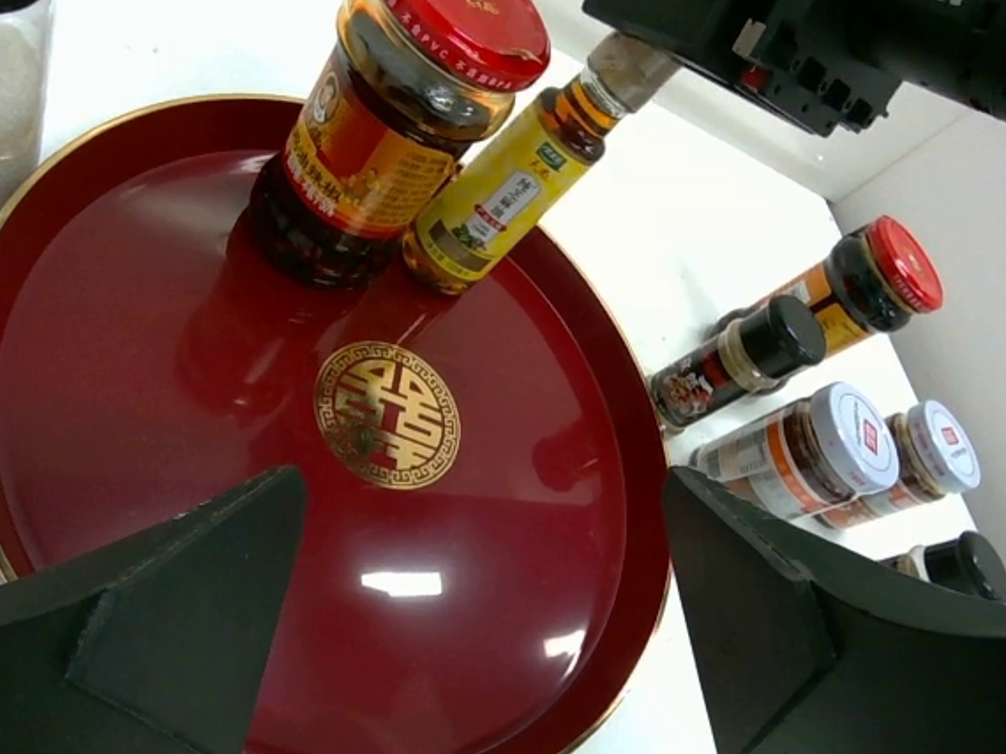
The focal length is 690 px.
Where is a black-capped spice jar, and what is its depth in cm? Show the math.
Location: (759, 350)
Edges: (719, 334), (751, 393)
Size in the image = √((751 - 719)² + (393 - 334)²) = 67 px
Physical size ≈ 3.5 cm
Distance from the camera = focal length · physical size / size in the image = 690 · 3.5 / 67 = 36.0 cm
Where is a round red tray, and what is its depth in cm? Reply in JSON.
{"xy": [473, 603], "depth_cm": 28.2}
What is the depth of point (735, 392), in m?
0.37
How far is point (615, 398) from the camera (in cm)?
38.4
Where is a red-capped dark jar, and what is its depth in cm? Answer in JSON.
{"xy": [435, 55], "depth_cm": 20.6}
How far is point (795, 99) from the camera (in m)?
0.21
